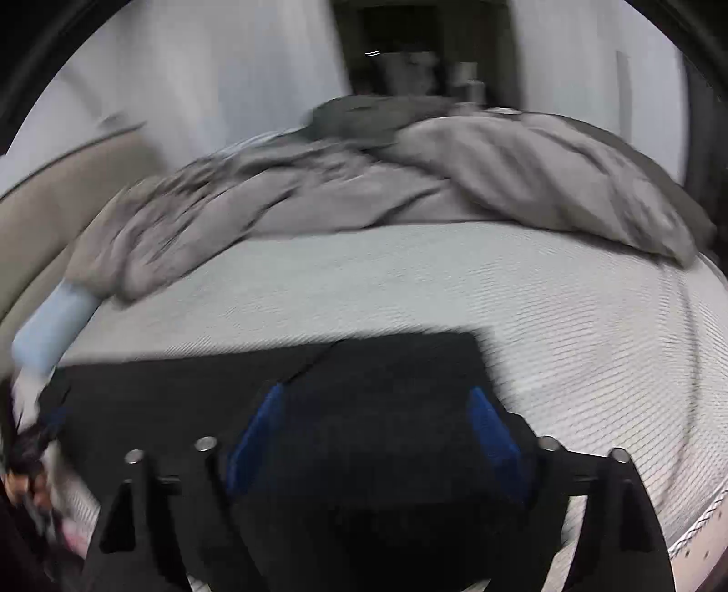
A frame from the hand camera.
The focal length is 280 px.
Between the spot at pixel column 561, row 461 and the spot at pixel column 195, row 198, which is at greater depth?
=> Between the spot at pixel column 561, row 461 and the spot at pixel column 195, row 198, the object deeper in the scene is the spot at pixel column 195, row 198.
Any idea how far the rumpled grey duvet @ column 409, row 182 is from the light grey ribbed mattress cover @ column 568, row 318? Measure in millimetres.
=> The estimated distance from the light grey ribbed mattress cover @ column 568, row 318 to the rumpled grey duvet @ column 409, row 182 is 381 millimetres.
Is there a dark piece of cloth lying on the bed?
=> Yes, a dark cloth is spread out on the bed.
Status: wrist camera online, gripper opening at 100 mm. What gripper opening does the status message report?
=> The status message reports a gripper opening of 100 mm.
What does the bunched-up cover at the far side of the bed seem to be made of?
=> Soft fabric
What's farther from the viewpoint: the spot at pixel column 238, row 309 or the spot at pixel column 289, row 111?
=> Comparing the spot at pixel column 238, row 309 with the spot at pixel column 289, row 111, the object at greater depth is the spot at pixel column 289, row 111.
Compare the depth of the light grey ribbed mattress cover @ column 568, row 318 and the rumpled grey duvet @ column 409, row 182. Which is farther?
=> Of the light grey ribbed mattress cover @ column 568, row 318 and the rumpled grey duvet @ column 409, row 182, the one with the larger depth is the rumpled grey duvet.
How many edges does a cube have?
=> A cube has 12 edges.
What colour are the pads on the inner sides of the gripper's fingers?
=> Blue
